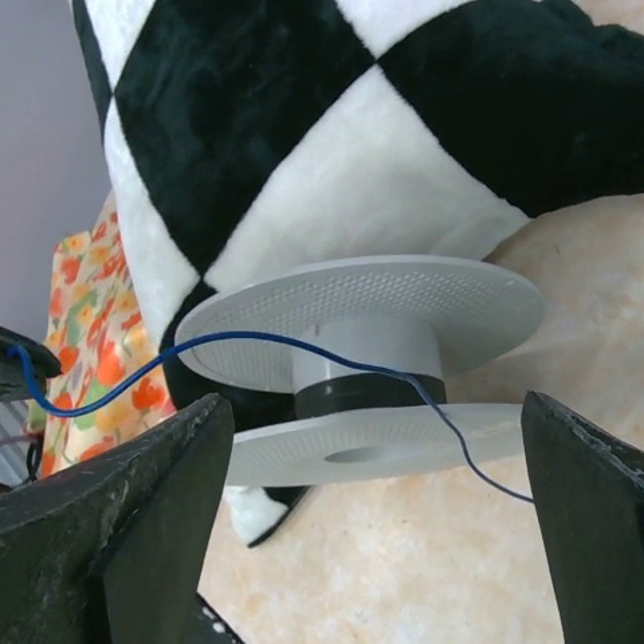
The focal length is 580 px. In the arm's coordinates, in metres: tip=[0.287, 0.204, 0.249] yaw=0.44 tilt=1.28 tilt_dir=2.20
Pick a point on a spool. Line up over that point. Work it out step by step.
Spool: at (425, 315)
Spot straight below the gripper: (594, 481)
Offset right in the image ≈ -0.050 m
Offset up in the image ≈ 0.075 m
Image right, in the arm's axes = (cos(yaw), sin(yaw)) = (cos(0.44), sin(0.44)) = (0.905, 0.426)
Image up, in the arm's axes = (-sin(yaw), cos(yaw)) = (-0.426, 0.905)
Move = offset right * image right + offset up * image up = -0.050 * (0.905, 0.426) + 0.075 * (-0.426, 0.905) = (-0.077, 0.047) m
Target = tip + move = (0.287, 0.204) + (-0.077, 0.047) = (0.210, 0.251) m
Distance to move = sqrt((-0.077)^2 + 0.047^2) = 0.090 m
Lined up already (within 0.02 m)? 0.090 >= 0.02, so no
